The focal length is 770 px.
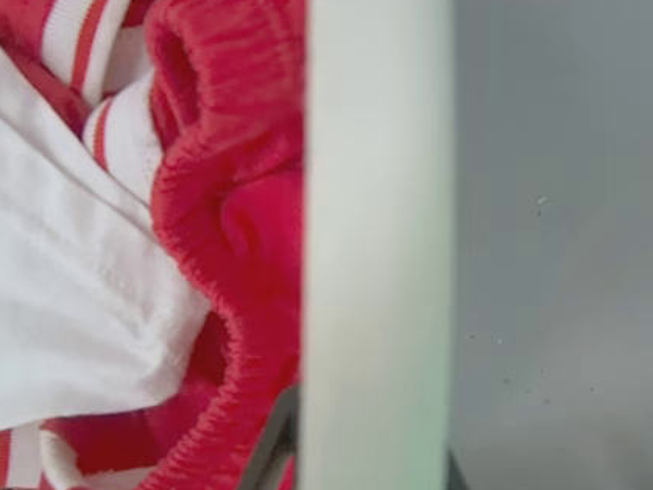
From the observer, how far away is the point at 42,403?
0.186 metres

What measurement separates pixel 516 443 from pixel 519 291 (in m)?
0.109

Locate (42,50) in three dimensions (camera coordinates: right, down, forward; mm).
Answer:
(-74, -50, 210)

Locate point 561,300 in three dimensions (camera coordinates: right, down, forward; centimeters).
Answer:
(14.4, 3.4, 47.2)

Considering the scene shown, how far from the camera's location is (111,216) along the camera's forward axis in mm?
186

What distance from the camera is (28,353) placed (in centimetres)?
18.6

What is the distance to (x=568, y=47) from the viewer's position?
435mm

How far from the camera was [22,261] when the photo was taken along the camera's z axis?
0.615 feet

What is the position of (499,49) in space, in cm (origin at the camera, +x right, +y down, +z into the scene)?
(9.5, -10.7, 44.5)

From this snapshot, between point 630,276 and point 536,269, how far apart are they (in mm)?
55

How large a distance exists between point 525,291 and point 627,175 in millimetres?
88

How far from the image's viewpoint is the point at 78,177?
0.621ft

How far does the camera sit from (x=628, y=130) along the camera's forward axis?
43.7 centimetres

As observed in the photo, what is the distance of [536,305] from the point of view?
1.560 ft

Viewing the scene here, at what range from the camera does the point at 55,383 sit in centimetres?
18.5
